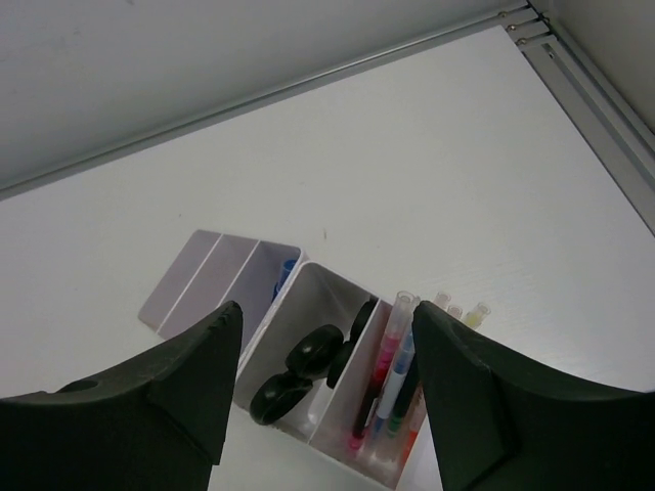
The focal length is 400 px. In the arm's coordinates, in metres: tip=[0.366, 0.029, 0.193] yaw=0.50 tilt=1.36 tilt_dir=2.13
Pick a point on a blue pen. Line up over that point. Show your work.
Blue pen: at (405, 352)
Where the gripper would land: (378, 379)
Error right in the picture ≈ 0.021 m
Error up in the picture ≈ 0.008 m
Picture right, in the arm's axes = (cos(yaw), sin(yaw)) = (cos(0.50), sin(0.50)) = (0.878, 0.479)
Picture up, in the arm's axes = (-sin(yaw), cos(yaw)) = (-0.479, 0.878)
Move = error right × picture right + error up × picture up = 0.021 × (0.878, 0.479) + 0.008 × (-0.479, 0.878) = (0.015, 0.017) m
Goal = tip + move = (0.366, 0.029) + (0.015, 0.017) = (0.381, 0.046) m
Length of the move = √(0.015² + 0.017²) = 0.023 m
Lined up already (within 0.02 m)? 0.023 ≥ 0.02, so no
